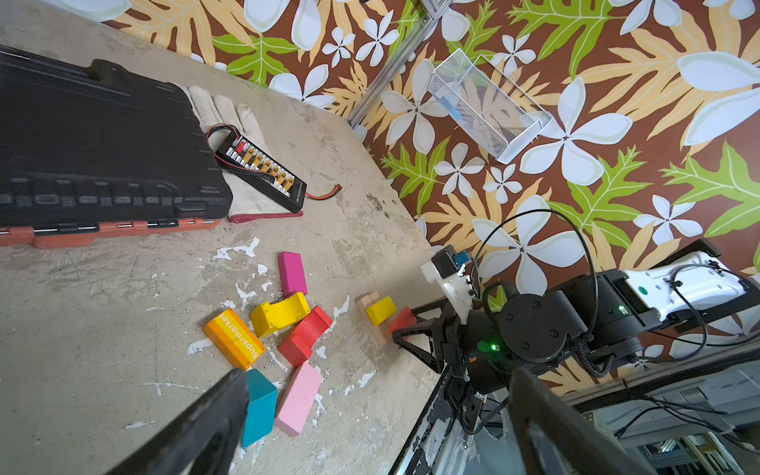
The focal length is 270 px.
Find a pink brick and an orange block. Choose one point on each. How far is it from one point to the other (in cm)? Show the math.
Pink brick: at (294, 409), depth ≈ 26.9 cm
Orange block: at (228, 332), depth ≈ 26.7 cm
Gap in the image plane ≈ 10.0 cm
Depth gap = 26.9 - 26.7 = 0.2 cm
Total distance = sqrt(gap in the image plane^2 + depth gap^2) = sqrt(10.0^2 + 0.2^2) = 10.0 cm
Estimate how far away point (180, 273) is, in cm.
27.9
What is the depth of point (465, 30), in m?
0.745
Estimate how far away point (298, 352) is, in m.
0.300
